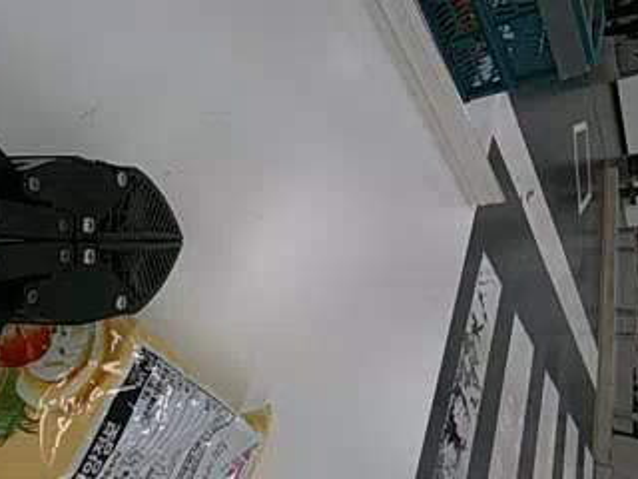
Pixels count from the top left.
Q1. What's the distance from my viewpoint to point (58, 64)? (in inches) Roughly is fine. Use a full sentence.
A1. In camera coordinates, point (58, 64) has a depth of 8 in.

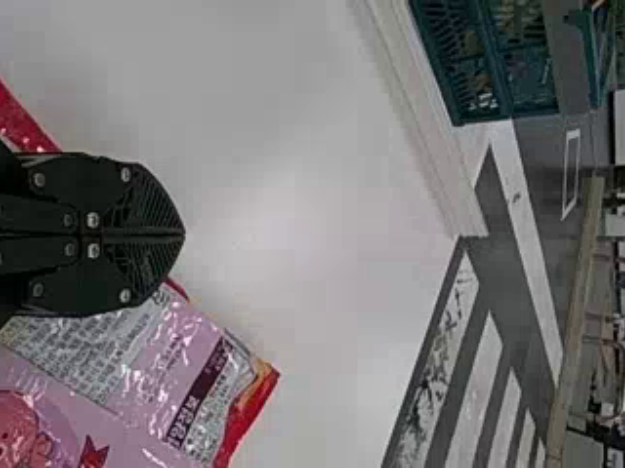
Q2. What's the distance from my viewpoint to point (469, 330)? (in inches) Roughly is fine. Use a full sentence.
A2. In camera coordinates, point (469, 330) has a depth of 112 in.

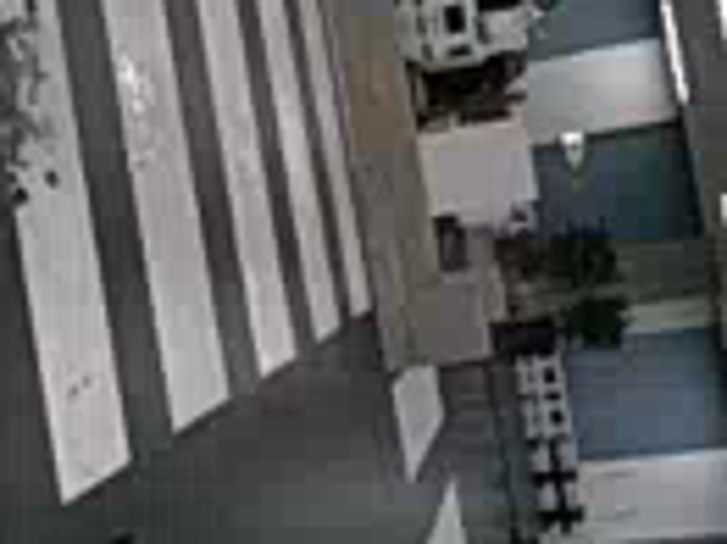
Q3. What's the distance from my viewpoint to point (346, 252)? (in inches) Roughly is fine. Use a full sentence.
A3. In camera coordinates, point (346, 252) has a depth of 235 in.

